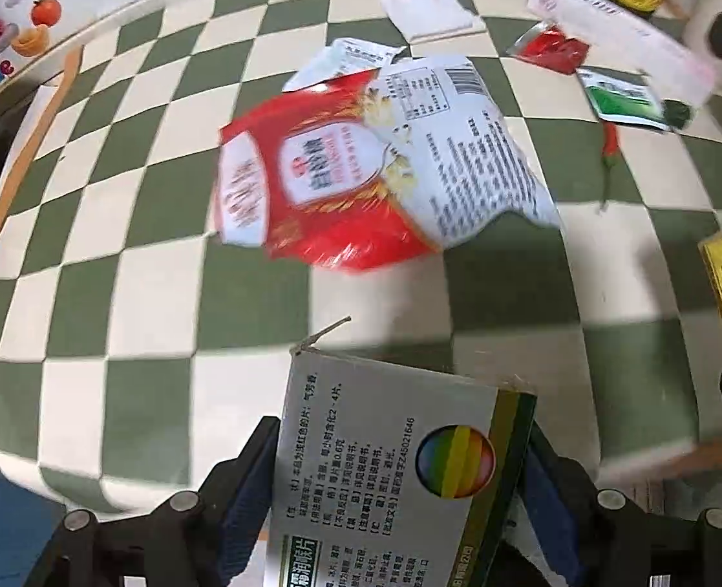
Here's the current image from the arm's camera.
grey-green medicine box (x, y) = (393,499)
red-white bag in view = yes
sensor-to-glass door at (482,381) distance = no glass door in this image
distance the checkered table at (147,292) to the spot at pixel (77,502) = 17.3 centimeters
